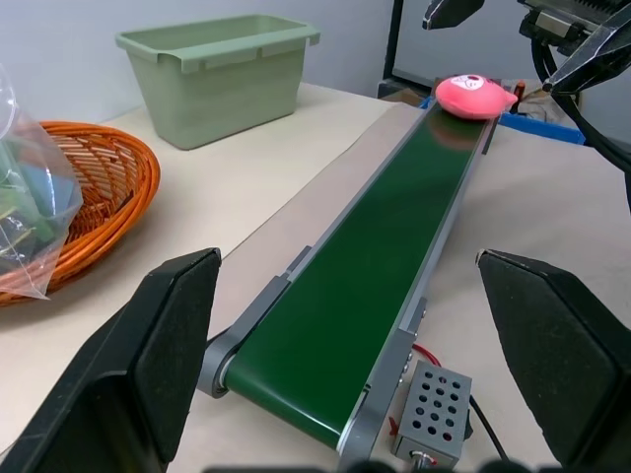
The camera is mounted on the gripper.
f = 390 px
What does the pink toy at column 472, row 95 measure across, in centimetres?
6.3
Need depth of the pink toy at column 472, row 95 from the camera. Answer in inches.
20.3
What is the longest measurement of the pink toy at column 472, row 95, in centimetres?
9.8
